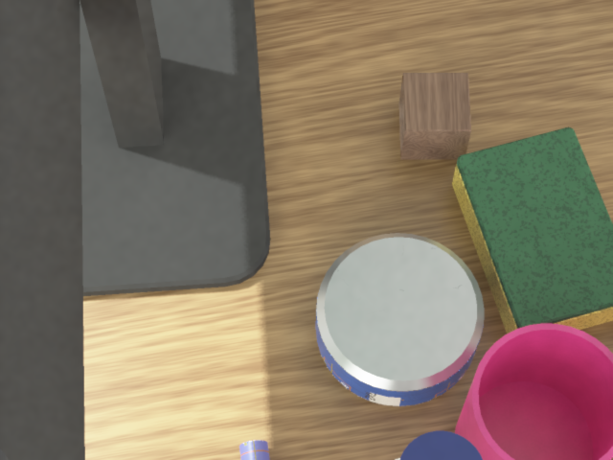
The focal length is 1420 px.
Looking at the spot at (75, 392) and the cube at (434, 115), the camera sits closer to the spot at (75, 392).
The distance separating the cube at (434, 115) and the can at (398, 319) is roughly 11.7 cm.
The segment joining the spot at (601, 134) and the sponge at (539, 230) has a length of 9.0 cm.
The distance of the spot at (47, 85) from the spot at (104, 260) is about 22.9 cm.
The distance separating the spot at (566, 361) and the spot at (100, 247) is roughly 25.1 cm.
In this image, the depth of the sponge at (539, 230) is roughly 73.3 cm.
The estimated distance from the spot at (75, 392) to the spot at (550, 255) is 28.3 cm.
